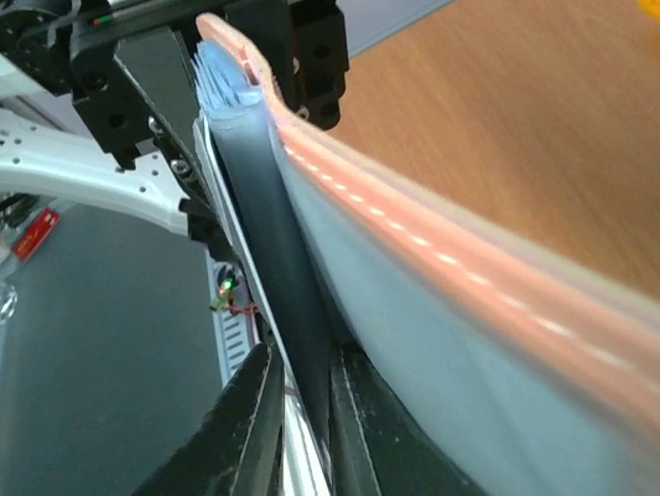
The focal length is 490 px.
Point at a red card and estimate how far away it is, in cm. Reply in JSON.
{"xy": [39, 230], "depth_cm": 76.2}
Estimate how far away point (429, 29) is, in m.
0.630
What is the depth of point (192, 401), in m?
0.497
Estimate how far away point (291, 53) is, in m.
0.152
